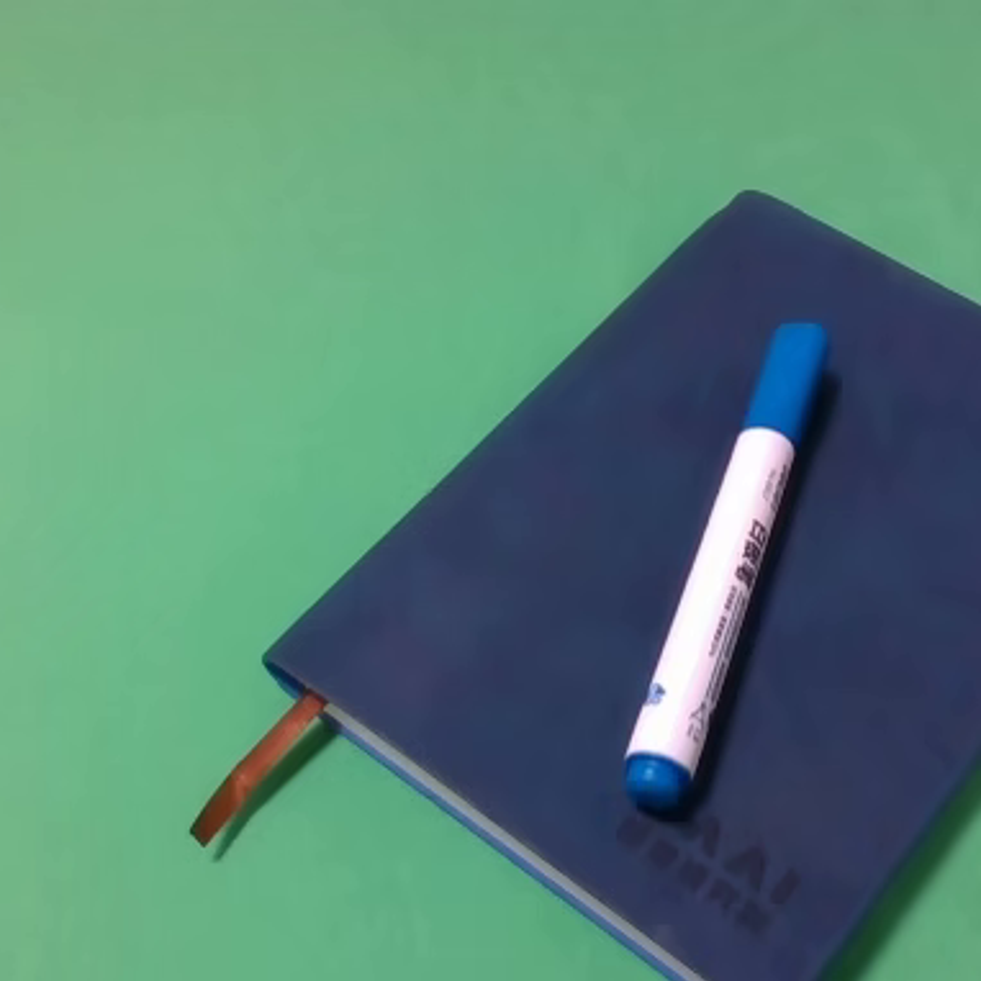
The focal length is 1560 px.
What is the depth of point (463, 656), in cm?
38.8
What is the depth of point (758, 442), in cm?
40.3
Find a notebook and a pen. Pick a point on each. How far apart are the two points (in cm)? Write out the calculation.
Notebook: pixel (928, 566), depth: about 40.2 cm
Pen: pixel (730, 561), depth: about 38.3 cm
Offset in the image plane: about 5.3 cm
Depth offset = 40.2 - 38.3 = 1.9 cm
Total distance = sqrt(offset in the image plane^2 + depth offset^2) = sqrt(5.3^2 + 1.9^2) = 5.6 cm
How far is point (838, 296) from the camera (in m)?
0.452
